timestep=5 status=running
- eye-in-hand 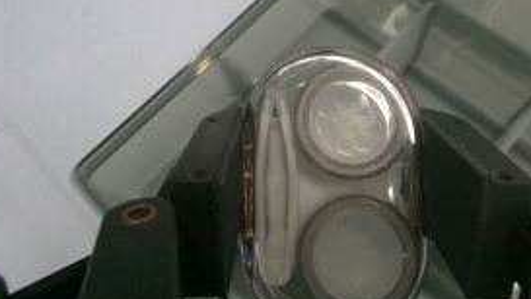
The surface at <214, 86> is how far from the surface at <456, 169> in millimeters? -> Just about 111mm.
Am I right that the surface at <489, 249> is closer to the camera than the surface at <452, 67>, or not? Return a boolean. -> True
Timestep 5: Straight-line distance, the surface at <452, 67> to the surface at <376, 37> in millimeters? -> 35mm
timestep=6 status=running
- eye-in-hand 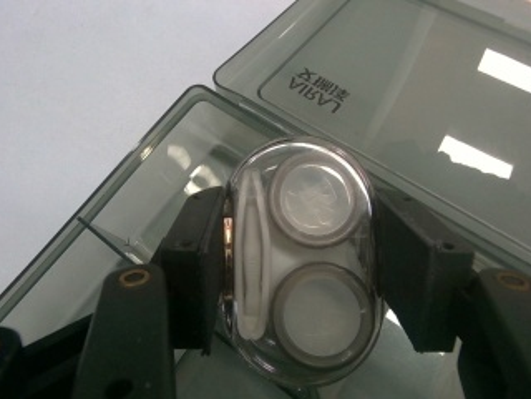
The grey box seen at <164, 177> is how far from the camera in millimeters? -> It's 165mm away.
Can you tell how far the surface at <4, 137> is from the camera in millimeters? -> Maybe 183mm.
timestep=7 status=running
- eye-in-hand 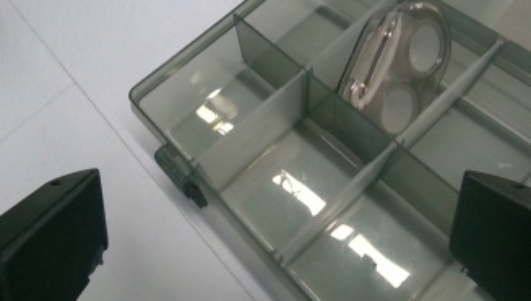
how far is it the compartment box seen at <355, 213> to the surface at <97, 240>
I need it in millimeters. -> My estimate is 117mm.
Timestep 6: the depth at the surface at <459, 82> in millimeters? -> I'd say 177mm.
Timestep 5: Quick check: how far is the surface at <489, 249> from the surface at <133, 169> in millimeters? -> 136mm
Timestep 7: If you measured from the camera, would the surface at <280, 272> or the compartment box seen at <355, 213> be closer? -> Pretty sure it's the surface at <280, 272>.
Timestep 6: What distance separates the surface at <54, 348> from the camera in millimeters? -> I'd say 64mm.
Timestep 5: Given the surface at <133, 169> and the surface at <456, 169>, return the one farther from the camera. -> I think the surface at <133, 169>.
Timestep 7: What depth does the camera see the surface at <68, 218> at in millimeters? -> 71mm, roughly.
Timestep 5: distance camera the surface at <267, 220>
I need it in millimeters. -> Roughly 88mm.
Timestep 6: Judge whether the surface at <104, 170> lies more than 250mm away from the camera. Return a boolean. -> False
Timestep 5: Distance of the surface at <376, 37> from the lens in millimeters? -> Approximately 184mm.
